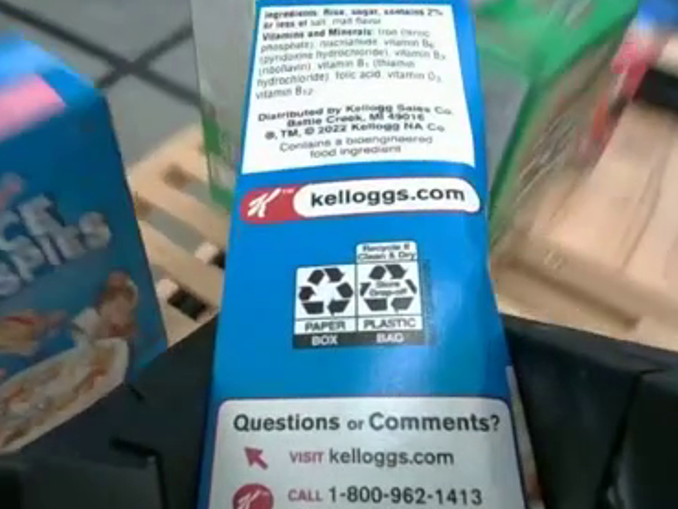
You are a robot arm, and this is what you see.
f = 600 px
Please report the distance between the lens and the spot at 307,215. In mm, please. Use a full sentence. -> In this image, the depth of the spot at 307,215 is roughly 89 mm.
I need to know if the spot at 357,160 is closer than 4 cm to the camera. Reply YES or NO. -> NO.
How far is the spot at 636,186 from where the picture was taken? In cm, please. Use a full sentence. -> The camera is separated from the spot at 636,186 by 59.6 cm.
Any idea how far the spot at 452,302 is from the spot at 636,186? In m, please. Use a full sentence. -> In the real scene, the spot at 452,302 and the spot at 636,186 are separated by 0.584 m, point to point.
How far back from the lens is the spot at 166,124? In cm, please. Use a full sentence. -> The spot at 166,124 sits 184.6 cm from the camera.
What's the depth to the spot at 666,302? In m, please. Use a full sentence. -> From the viewpoint of this photo, the spot at 666,302 is 0.501 m away.
